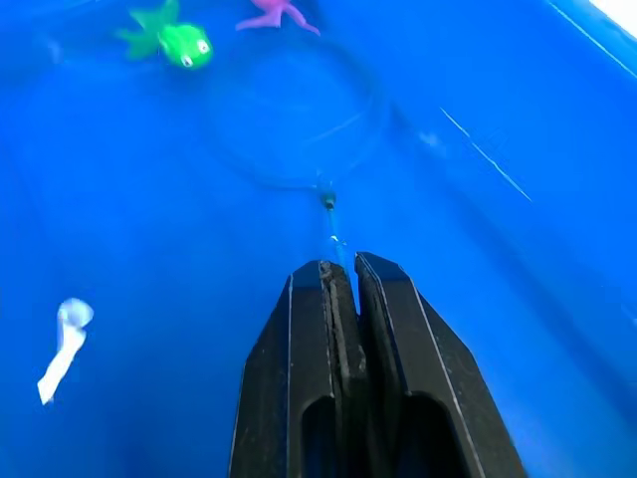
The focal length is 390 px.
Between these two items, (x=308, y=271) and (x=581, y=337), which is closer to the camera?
(x=308, y=271)

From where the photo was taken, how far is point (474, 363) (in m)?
0.062

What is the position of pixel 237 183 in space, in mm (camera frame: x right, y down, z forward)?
(-29, -19, 140)

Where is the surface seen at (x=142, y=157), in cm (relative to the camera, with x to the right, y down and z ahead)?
(-6.5, -2.9, 14.2)

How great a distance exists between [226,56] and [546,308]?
151 millimetres

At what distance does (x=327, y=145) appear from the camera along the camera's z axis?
0.147 m

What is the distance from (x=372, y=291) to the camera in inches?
2.91

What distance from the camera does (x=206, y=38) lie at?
15.1 cm

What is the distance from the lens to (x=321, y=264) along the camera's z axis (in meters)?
0.085

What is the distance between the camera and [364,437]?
0.062 meters

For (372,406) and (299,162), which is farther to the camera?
(299,162)

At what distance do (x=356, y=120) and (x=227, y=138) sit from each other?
5.0 cm

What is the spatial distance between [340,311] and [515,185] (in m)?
0.103

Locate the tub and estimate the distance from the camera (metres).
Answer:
[518,300], 0.130 metres

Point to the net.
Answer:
[300, 130]

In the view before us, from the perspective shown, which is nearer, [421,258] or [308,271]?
[308,271]

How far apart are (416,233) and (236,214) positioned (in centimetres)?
6.3

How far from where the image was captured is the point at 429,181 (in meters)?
0.144

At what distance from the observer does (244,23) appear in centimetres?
16.0
